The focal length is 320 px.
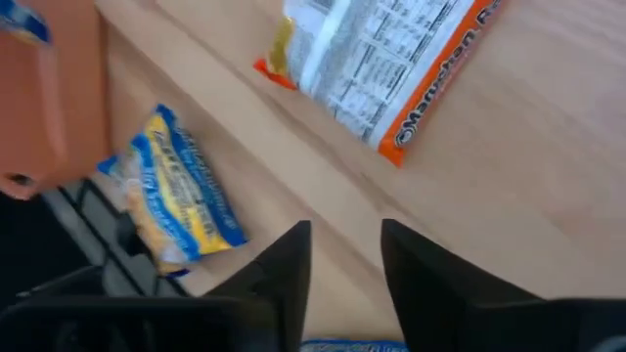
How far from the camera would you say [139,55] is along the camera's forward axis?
293 mm

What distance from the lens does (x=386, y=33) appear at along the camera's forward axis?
0.511 ft

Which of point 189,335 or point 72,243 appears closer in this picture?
point 189,335

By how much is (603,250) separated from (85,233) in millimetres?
2771

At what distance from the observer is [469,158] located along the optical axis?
17.9 cm

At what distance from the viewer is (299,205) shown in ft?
0.796

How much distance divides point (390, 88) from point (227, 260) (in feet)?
0.715

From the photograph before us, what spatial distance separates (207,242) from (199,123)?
4.05 inches

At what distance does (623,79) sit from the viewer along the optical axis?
5.58 inches

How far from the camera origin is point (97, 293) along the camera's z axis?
2.138m

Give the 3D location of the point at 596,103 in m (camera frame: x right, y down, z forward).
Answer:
(0.134, -0.036, 0.148)

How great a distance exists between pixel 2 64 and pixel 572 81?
50.2cm

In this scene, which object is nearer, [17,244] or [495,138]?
[495,138]

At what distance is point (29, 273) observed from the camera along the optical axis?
201.7 cm

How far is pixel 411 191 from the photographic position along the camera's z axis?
7.84 inches

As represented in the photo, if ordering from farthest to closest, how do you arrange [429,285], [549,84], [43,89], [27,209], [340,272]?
[27,209], [43,89], [340,272], [549,84], [429,285]

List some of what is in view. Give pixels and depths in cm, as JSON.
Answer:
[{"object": "orange packet", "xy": [392, 67], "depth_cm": 15.9}]

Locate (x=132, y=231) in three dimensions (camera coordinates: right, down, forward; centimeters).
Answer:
(-20.4, 6.0, 35.4)
